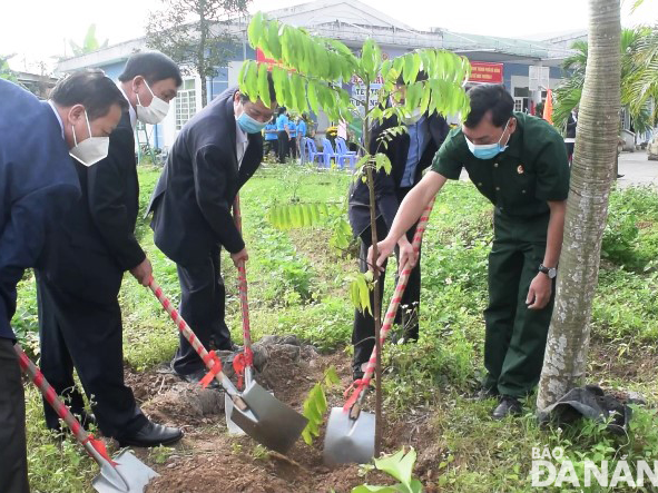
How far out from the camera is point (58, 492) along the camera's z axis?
2.66 meters

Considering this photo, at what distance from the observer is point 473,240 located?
264 inches

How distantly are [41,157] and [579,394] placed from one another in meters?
2.35

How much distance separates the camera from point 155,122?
3412mm

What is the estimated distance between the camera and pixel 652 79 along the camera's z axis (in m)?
6.56

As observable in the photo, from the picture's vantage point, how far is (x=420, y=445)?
295cm

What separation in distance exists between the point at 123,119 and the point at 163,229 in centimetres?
93

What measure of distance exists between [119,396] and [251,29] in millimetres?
1921

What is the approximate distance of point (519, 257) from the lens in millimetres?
3276

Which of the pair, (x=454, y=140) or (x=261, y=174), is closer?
(x=454, y=140)

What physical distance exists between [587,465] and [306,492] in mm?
1123

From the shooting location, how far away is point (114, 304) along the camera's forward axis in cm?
304

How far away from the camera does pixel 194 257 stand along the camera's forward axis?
379 centimetres

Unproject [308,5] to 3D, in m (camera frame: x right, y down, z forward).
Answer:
(-0.67, -8.02, 20.98)

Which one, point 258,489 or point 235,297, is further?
point 235,297

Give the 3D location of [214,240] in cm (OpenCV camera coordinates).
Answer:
(-71, -3, 389)

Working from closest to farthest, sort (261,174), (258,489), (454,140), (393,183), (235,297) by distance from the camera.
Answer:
(258,489), (454,140), (393,183), (235,297), (261,174)

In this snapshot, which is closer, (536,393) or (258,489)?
(258,489)

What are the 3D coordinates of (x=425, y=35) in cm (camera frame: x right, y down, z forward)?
(331, -722, 2160)

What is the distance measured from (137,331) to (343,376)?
68.8 inches

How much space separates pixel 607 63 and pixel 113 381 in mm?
2574

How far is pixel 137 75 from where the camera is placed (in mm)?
3322

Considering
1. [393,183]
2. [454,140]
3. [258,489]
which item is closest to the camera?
[258,489]
